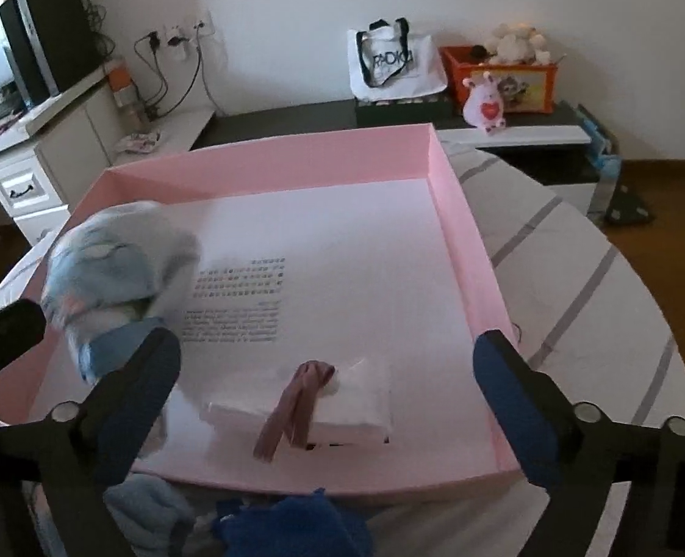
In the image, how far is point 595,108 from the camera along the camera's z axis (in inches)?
47.05

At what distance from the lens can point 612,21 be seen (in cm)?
90.9

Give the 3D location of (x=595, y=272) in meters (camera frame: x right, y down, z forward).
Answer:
(0.166, 0.002, 0.207)

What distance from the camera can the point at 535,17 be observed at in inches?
37.84

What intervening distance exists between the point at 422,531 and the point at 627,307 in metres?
0.175

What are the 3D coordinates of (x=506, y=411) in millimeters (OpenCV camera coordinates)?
(42, 35, 87)

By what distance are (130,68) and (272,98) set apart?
23.00 inches

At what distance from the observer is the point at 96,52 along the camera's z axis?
938 millimetres

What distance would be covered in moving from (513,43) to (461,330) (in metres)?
1.112

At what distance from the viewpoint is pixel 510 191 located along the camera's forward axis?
0.266 meters

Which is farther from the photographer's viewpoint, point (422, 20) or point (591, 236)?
point (422, 20)

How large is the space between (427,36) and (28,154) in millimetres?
1221

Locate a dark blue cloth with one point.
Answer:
(305, 556)

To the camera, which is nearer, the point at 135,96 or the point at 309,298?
the point at 309,298

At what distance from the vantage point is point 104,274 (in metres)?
0.152

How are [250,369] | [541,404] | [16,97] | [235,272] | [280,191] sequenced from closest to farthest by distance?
[541,404], [250,369], [235,272], [280,191], [16,97]

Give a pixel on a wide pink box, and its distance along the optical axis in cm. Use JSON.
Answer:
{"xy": [468, 251], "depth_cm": 19.9}

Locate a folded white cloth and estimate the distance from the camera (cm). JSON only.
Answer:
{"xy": [364, 402], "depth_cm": 14.3}

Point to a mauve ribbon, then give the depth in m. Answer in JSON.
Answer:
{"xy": [299, 396], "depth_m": 0.138}

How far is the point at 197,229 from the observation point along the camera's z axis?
278mm

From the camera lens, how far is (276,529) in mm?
88
